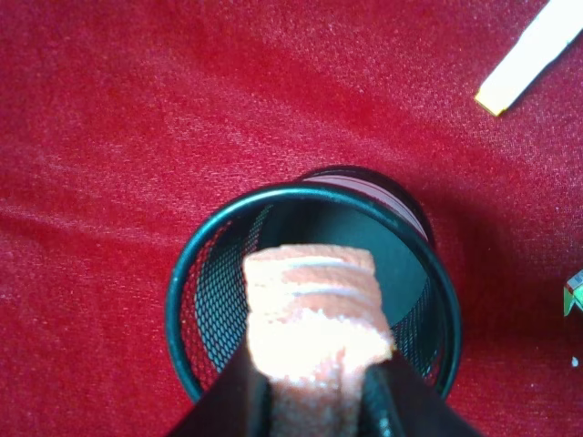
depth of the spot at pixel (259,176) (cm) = 26
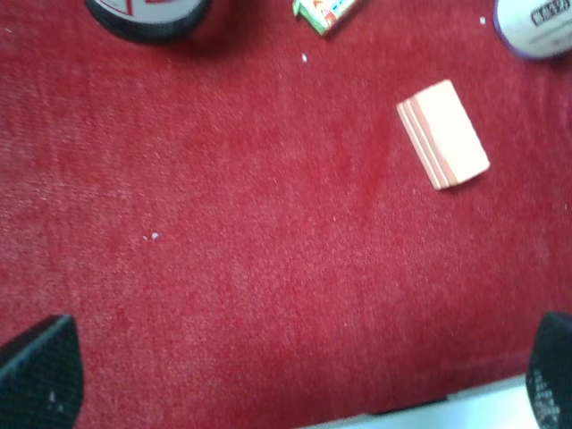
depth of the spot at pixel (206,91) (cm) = 35
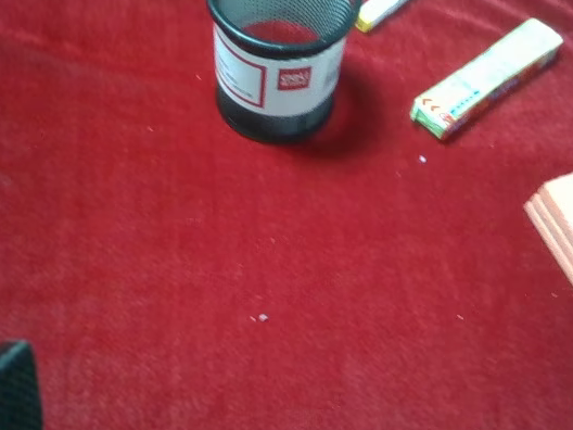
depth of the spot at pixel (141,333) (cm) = 37
